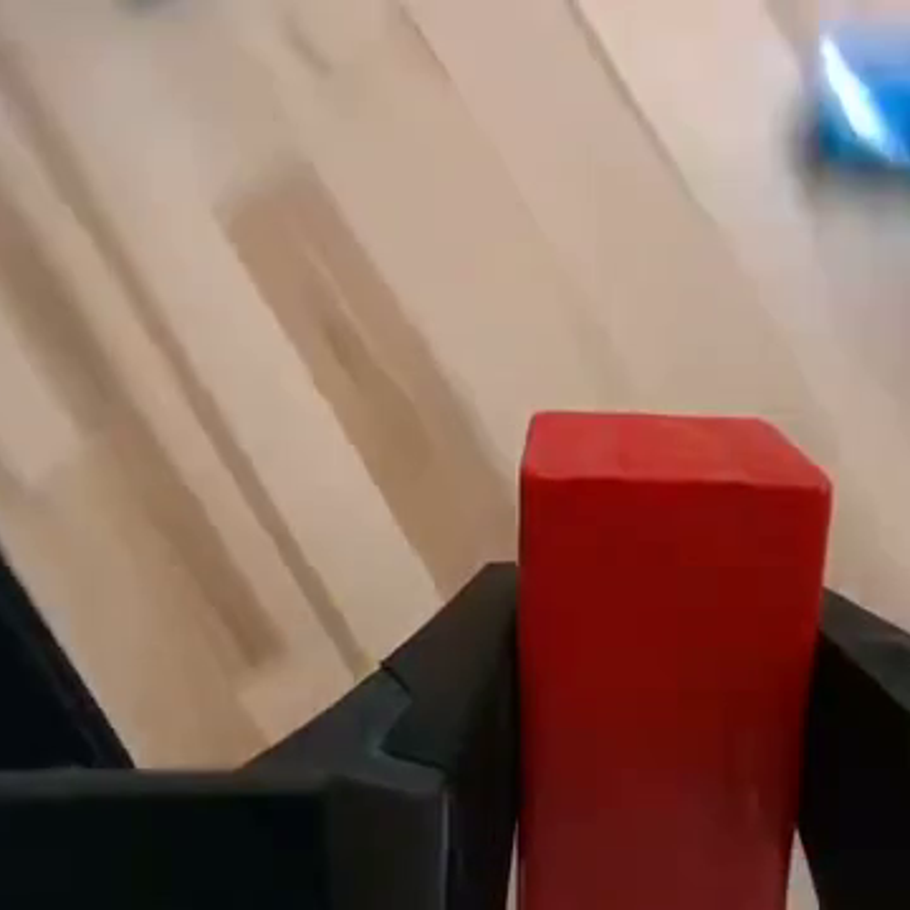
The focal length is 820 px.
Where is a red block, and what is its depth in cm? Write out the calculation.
Position in the image: (676, 504)
Endpoints: (521, 662), (810, 662)
Size in the image = 810 - 521 = 289 px
Physical size ≈ 2.8 cm
Depth = focal length × physical size / size in the image = 820 × 2.8 / 289 = 7.9 cm
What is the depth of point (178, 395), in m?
0.28
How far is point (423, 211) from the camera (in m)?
0.25
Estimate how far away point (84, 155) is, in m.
0.27
